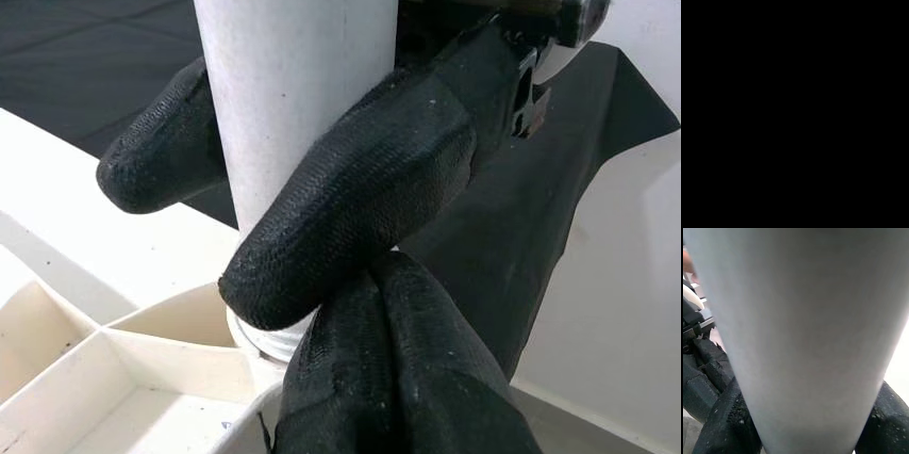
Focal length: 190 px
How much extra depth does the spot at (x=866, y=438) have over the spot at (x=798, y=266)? I'd say 2.5 centimetres.
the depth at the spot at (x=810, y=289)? It's 4.0 centimetres away.
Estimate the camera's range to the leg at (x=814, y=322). About 4.4 centimetres.
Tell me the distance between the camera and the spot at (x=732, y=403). Its depth is about 6.2 centimetres.
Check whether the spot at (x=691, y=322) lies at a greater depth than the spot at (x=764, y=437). yes
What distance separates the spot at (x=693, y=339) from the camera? Its depth is about 11.4 centimetres.
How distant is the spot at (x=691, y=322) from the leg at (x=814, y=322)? I'd say 10.0 centimetres.
